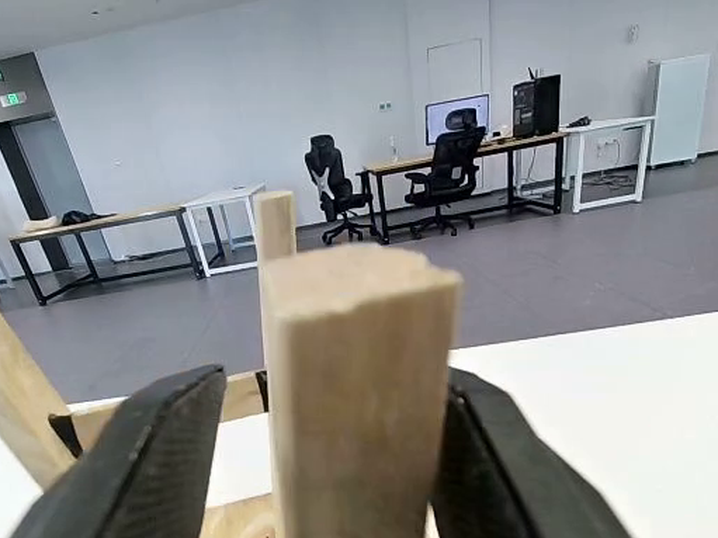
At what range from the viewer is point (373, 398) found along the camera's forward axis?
6.5 centimetres

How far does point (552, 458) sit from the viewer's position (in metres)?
0.060

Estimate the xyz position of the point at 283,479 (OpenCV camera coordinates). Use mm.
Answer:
(-13, 35, 67)

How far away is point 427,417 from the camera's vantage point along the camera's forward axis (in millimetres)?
67

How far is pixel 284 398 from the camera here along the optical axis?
0.208 feet

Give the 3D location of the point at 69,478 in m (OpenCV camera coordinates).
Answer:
(-0.041, 0.029, 0.054)

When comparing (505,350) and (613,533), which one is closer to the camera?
(613,533)

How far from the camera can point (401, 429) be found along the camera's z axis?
67 mm

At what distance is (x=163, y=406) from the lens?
2.66 inches

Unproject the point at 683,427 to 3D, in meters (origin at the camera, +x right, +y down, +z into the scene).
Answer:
(0.238, 0.117, 0.316)

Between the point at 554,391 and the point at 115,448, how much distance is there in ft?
1.269

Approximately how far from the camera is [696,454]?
29.2 centimetres

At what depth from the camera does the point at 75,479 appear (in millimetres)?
54

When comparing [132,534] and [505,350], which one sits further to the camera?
[505,350]

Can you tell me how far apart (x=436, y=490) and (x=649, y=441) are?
313 mm

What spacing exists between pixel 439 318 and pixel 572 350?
42.2 centimetres

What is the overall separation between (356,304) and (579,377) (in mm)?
392

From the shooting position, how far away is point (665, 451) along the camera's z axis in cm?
29.8

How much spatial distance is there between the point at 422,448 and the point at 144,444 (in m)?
0.044
